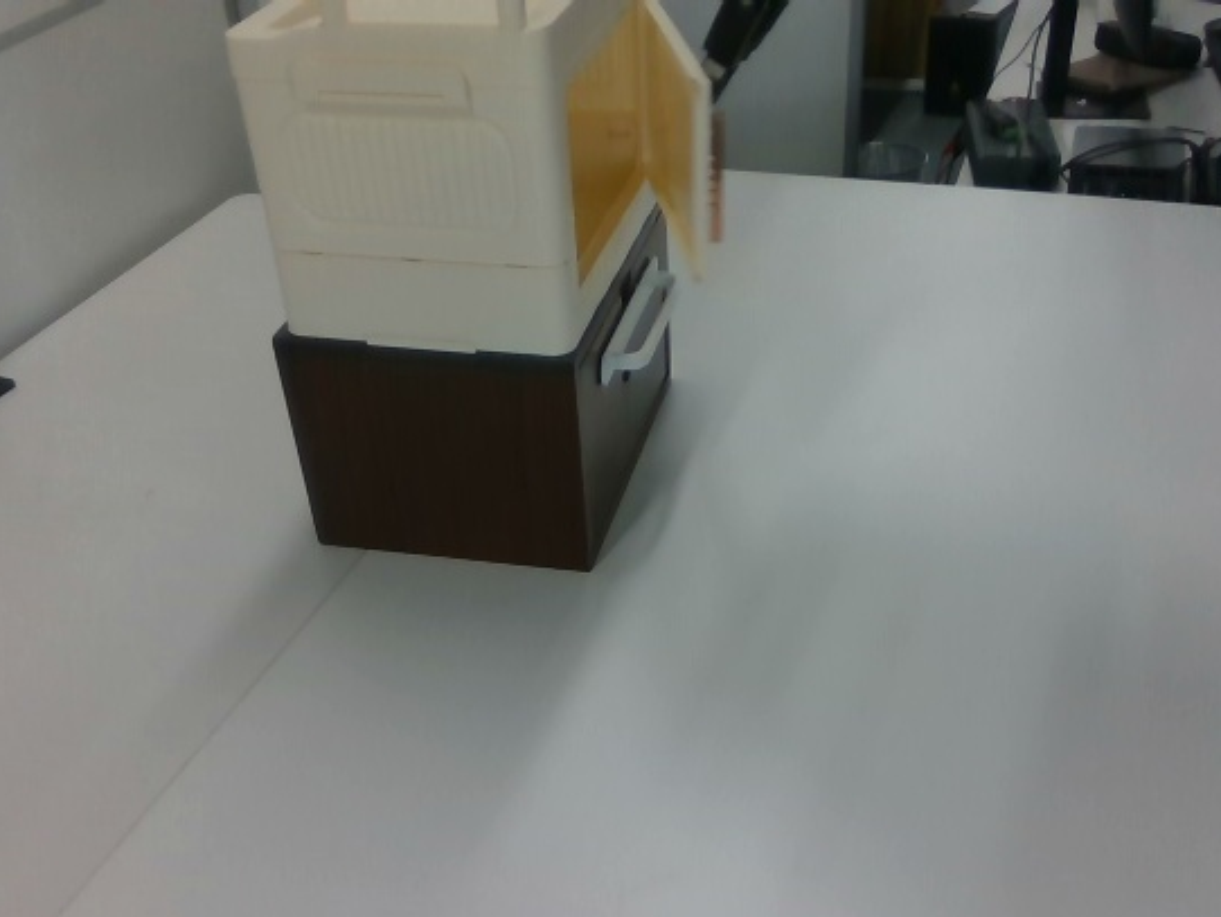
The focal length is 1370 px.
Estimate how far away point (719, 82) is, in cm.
104.7
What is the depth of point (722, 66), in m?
1.033
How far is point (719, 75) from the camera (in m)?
1.039
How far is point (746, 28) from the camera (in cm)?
98.0
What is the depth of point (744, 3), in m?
0.968
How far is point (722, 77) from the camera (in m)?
1.045
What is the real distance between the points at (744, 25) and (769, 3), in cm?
3.5
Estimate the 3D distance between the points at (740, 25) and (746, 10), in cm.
1.4
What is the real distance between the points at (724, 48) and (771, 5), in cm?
4.5
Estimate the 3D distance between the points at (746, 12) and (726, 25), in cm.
2.3
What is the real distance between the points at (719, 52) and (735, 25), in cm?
2.8
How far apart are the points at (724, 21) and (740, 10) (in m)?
0.018
